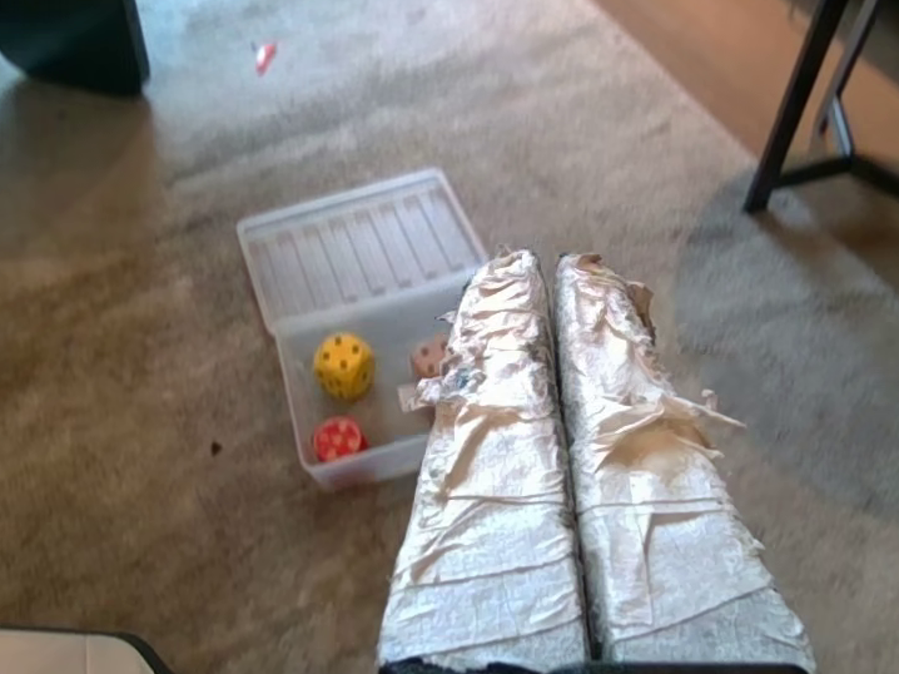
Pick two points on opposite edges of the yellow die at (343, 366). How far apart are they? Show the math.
Physical size ≈ 6.8 cm
Edge pixels: (337, 397), (350, 333)
Apparent size = sqrt((350 - 337)^2 + (397 - 333)^2) = 65 px
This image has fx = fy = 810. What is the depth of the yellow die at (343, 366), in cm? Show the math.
Depth = focal length * physical size / apparent size = 810 * 6.8 / 65 = 84.7 cm
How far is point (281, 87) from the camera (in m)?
1.18
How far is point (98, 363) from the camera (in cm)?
89.9
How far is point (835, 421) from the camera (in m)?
0.86
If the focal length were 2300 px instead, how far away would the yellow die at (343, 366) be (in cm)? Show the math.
Depth = focal length * physical size / apparent size = 2300 * 6.8 / 65 = 240.6 cm
